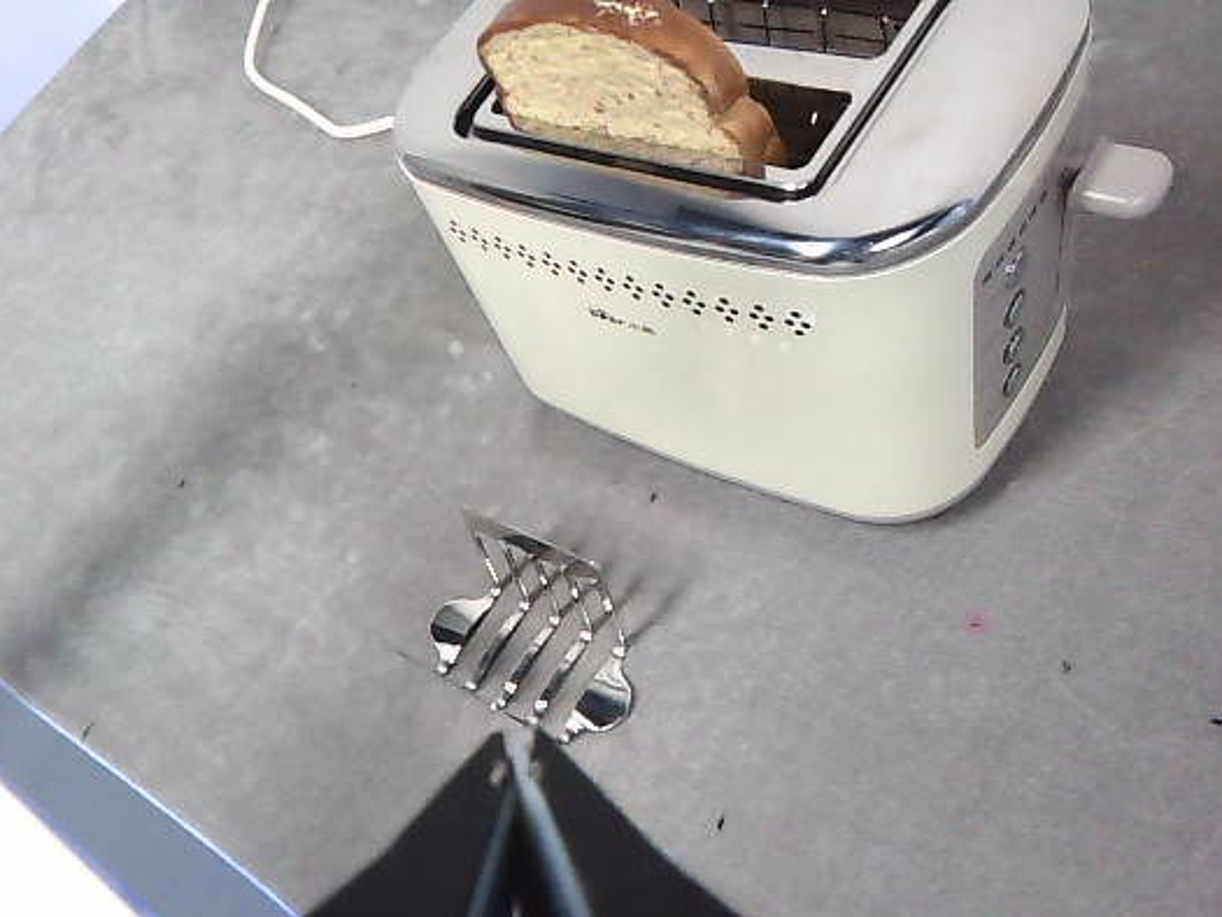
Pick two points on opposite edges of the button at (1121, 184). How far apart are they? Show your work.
True size ≈ 2.5 cm
Edge pixels: (1116, 216), (1129, 145)
Size in the image = sqrt((1129 - 1116)^2 + (216 - 145)^2) = 72 px
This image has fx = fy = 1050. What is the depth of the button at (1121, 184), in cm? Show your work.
Distance = focal length * true size / size in the image = 1050 * 2.5 / 72 = 36.5 cm
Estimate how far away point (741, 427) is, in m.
0.434
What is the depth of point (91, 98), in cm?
90.0
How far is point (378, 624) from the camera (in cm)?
53.5
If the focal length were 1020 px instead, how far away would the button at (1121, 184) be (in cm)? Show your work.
Distance = focal length * true size / size in the image = 1020 * 2.5 / 72 = 35.4 cm
